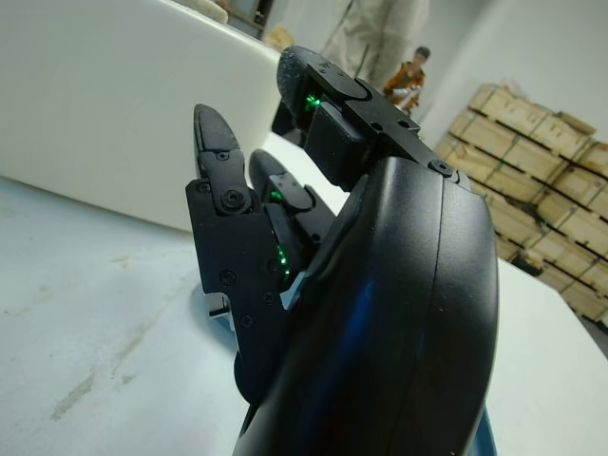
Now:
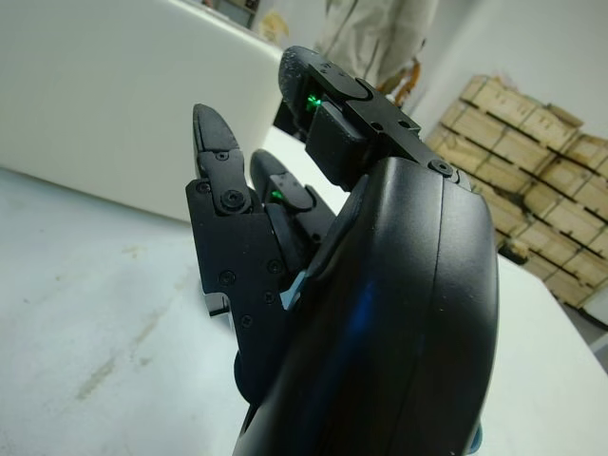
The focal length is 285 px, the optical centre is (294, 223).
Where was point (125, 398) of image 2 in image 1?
[103, 419]
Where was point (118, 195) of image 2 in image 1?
[111, 202]
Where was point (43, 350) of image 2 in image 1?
[20, 364]
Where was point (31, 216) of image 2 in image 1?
[21, 223]
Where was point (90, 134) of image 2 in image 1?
[82, 140]
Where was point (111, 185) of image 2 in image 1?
[104, 193]
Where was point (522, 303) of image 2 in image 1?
[538, 317]
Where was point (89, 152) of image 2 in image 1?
[82, 158]
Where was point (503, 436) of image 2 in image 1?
out of view
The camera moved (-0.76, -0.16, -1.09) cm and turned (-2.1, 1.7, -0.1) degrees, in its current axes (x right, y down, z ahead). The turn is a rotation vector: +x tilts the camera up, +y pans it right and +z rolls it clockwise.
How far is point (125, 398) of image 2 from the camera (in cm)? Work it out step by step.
Same point in image 1: (103, 419)
Lens distortion: small
With the camera's turn undone = (103, 419) rotated by (2.1, -1.7, 0.1) degrees = (95, 407)
Disparity in x = 95 - 125 = -30 px
Pixels from centre = 95 - 294 = -199 px
Depth = (focal length · move right - pixels from centre · move ahead) / disparity = (285 · (-0.76) - (-199) · (-1.09)) / (-30) = (-216.6 - 216.91) / (-30) = -433.51 / (-30) = 14.5 cm
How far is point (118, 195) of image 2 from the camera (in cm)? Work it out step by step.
Same point in image 1: (111, 202)
Lens distortion: small
With the camera's turn undone = (111, 202) rotated by (2.1, -1.7, 0.1) degrees = (98, 191)
Disparity in x = 98 - 118 = -20 px
Pixels from centre = 98 - 294 = -196 px
Depth = (focal length · move right - pixels from centre · move ahead) / disparity = (285 · (-0.76) - (-196) · (-1.09)) / (-20) = (-216.6 - 213.64) / (-20) = -430.24 / (-20) = 21.5 cm
